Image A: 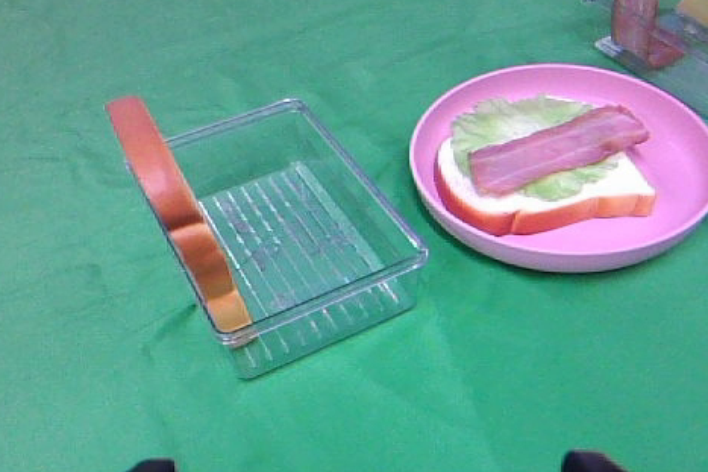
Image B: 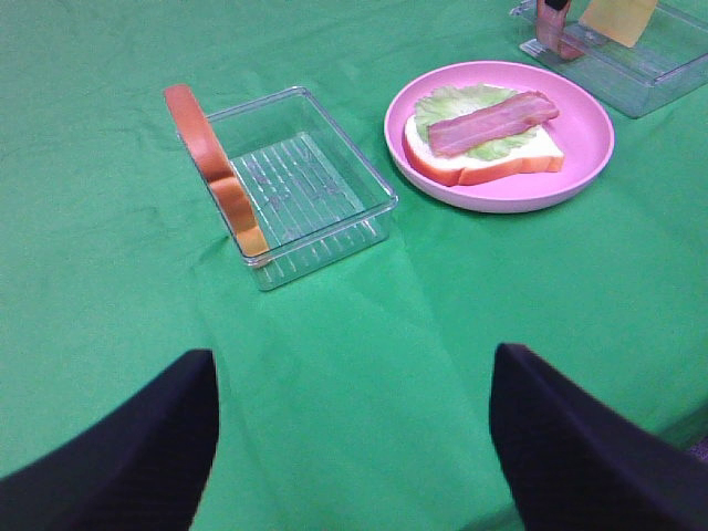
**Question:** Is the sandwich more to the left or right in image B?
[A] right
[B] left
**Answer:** [A] right

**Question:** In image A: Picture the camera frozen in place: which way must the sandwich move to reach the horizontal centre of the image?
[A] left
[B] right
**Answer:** [A] left

